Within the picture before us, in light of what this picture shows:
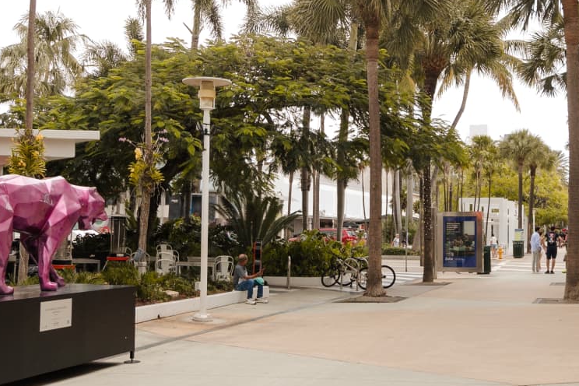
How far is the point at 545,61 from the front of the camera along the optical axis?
29.5 m

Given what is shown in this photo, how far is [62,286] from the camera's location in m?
9.66

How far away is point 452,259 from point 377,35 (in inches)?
561

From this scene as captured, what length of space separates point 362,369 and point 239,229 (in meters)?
13.8

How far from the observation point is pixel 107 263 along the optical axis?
19897 millimetres

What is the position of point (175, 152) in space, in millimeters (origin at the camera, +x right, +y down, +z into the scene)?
(-2783, -978, 20092)

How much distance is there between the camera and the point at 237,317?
15.7 metres

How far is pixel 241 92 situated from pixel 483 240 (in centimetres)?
1571

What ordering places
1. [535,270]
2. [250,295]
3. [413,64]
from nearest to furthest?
[250,295] → [413,64] → [535,270]

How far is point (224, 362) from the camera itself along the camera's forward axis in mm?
10256

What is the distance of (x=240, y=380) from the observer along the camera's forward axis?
8.96 metres

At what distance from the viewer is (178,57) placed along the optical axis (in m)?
22.0

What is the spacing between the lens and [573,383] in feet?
29.2

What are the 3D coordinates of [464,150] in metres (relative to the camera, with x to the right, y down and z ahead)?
(4.83, -1.19, 23.31)

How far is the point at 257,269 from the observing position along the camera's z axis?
22393 millimetres

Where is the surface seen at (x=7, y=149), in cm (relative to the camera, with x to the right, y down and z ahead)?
(-561, -85, 1619)

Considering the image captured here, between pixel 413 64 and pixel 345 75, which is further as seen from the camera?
pixel 413 64

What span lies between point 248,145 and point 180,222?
16.3 feet

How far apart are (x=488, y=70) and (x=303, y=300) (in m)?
10.6

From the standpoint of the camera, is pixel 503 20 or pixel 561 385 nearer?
pixel 561 385

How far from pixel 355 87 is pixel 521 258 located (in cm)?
3092

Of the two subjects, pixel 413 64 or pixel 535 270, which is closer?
pixel 413 64

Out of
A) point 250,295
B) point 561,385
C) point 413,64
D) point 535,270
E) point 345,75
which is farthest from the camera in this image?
point 535,270
